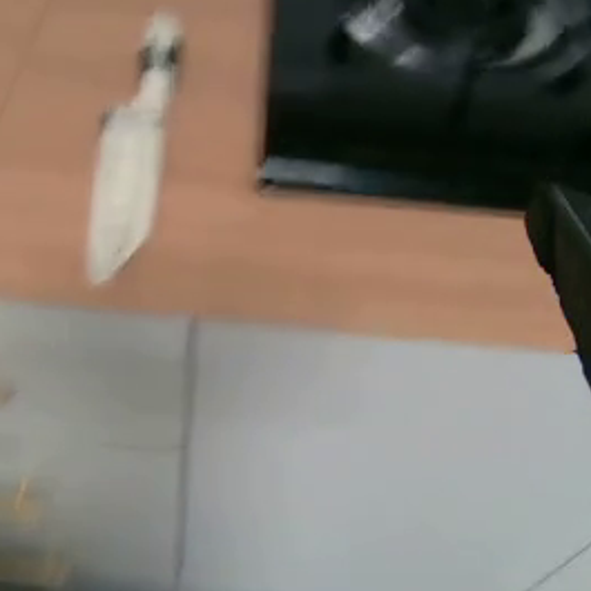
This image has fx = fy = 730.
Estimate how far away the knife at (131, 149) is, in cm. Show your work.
Physical size ≈ 3.8 cm
Endpoints: (101, 144), (161, 154)
Apparent size = √((161 - 101)² + (154 - 144)²) = 61 px
Distance from the camera = focal length · physical size / apparent size = 730 · 3.8 / 61 = 45.5 cm
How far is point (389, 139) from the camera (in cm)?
50.5
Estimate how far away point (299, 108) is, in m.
0.52
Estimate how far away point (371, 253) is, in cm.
45.1
